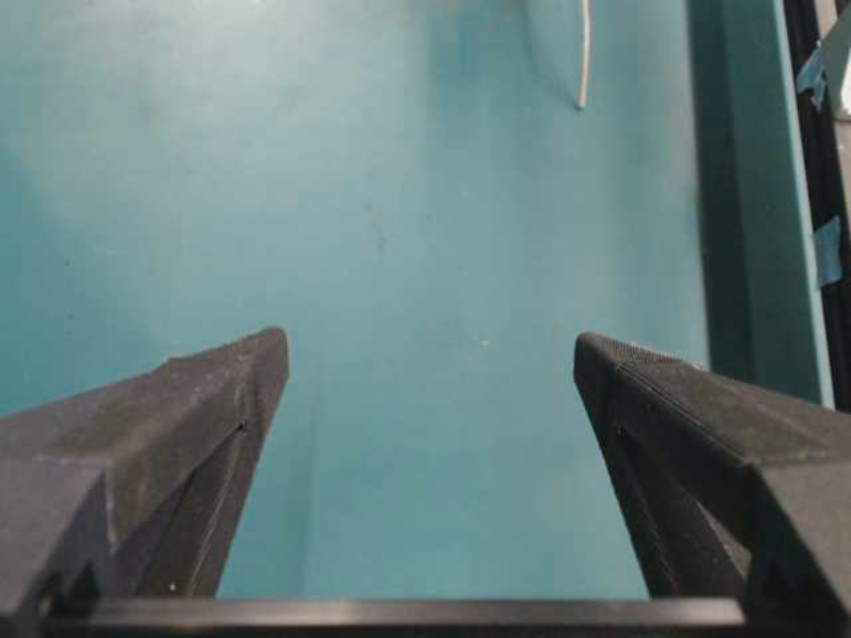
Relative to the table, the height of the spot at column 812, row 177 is 0.021 m.
